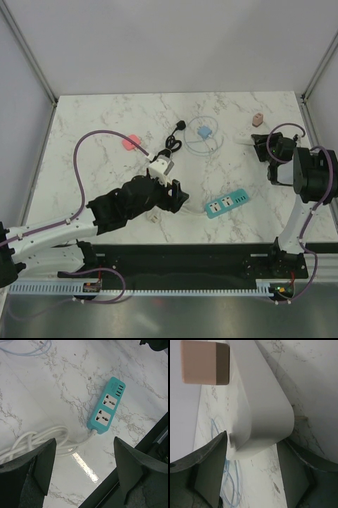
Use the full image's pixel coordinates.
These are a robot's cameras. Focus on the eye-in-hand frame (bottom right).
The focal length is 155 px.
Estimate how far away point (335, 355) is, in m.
0.097
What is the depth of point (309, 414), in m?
0.119
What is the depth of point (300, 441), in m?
0.130
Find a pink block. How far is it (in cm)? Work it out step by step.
Pixel: (203, 361)
Opposite edges: (204, 384), (205, 341)
Span in the image = sqrt((205 - 204)**2 + (384 - 341)**2) = 43 px
Real span ~ 3.9 cm
Distance = focal length * real span / span in the image = 155 * 3.9 / 43 = 14.1 cm
